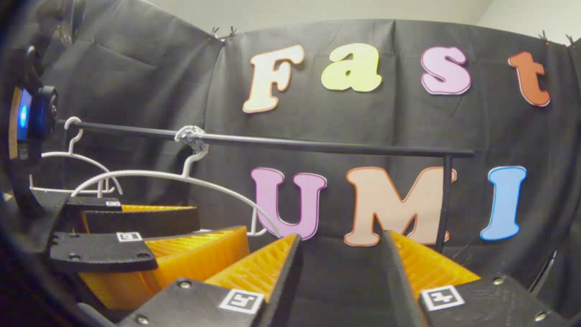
Pick the nearer of the spot at (248, 83) and the spot at (314, 145).

The spot at (314, 145).

If you measured straight from the spot at (354, 3) to the spot at (215, 135) with a ruler, what would you get?

~1745 mm.

Camera-to-spot at (215, 135) range?

~369 mm.

Next: the rail near (310, 145) or the spot at (530, 101), which is closer to the camera?

The rail near (310, 145).

Find the real distance, not the image one, between the rail near (310, 145) and the spot at (248, 83).

~811 mm.

